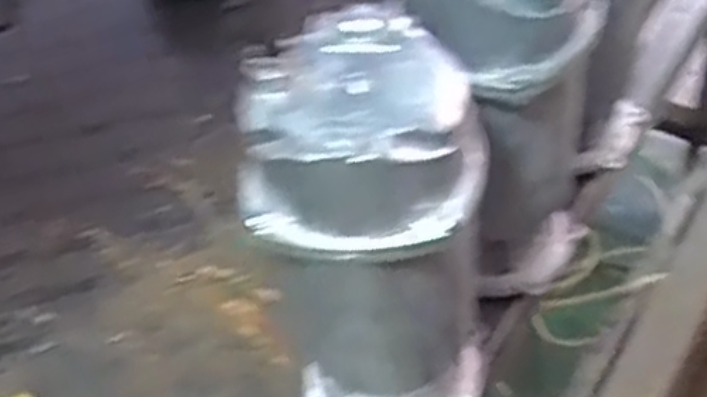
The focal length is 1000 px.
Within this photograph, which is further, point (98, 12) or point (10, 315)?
point (98, 12)

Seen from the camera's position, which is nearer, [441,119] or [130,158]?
[441,119]

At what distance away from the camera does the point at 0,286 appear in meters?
0.87

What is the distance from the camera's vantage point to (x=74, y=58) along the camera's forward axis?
106.3 cm

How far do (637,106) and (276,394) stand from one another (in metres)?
0.43

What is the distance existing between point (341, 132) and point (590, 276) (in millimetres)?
1442

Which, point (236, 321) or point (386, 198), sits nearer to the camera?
point (386, 198)

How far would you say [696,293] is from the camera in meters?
0.78

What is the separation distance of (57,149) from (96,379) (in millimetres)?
280

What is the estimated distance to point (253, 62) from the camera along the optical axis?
0.54 metres

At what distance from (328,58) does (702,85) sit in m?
1.39

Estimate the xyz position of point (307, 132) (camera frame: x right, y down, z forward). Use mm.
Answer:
(-23, -34, 513)

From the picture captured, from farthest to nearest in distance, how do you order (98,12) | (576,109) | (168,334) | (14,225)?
(98,12) > (14,225) > (168,334) > (576,109)

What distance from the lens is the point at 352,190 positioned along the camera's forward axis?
546mm

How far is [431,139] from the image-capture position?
20.51 inches

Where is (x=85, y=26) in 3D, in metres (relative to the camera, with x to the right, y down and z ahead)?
(-0.274, -0.178, 1.067)

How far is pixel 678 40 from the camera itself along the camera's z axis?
3.334 feet

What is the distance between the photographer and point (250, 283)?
83.6 cm

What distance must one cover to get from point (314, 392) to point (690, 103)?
130.4cm

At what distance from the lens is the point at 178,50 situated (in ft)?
3.46

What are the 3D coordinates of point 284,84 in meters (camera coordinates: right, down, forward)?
(-0.036, -0.061, 0.539)

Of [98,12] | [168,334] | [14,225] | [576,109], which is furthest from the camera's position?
[98,12]

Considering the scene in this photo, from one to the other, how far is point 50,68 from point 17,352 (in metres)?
0.35
